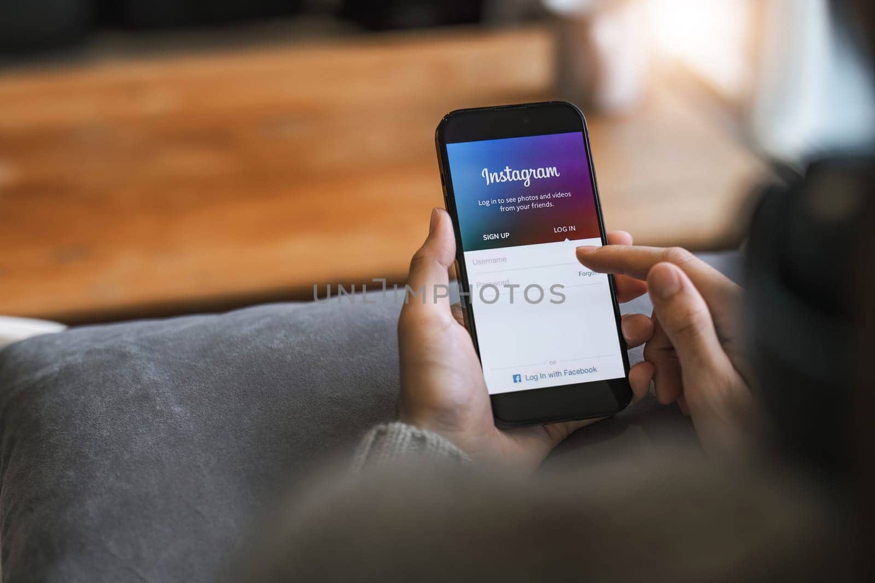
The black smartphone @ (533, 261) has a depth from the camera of 0.532 m.
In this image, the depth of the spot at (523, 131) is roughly 0.545 m.
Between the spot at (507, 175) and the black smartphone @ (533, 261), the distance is 0.040 m.
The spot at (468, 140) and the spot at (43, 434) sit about 0.222 m from each other.
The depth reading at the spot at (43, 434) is 0.505 m.
